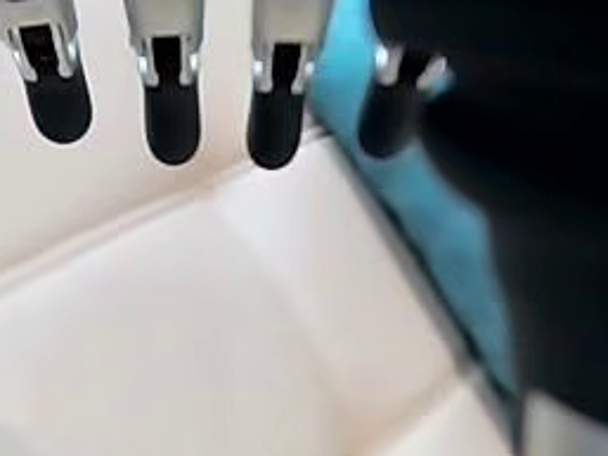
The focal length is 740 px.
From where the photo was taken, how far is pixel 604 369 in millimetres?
68

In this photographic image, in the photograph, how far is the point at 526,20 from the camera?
59 mm

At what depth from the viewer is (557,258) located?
65mm

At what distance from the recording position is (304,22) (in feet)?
0.480

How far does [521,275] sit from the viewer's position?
0.227 ft

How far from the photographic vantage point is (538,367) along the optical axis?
7.4 cm
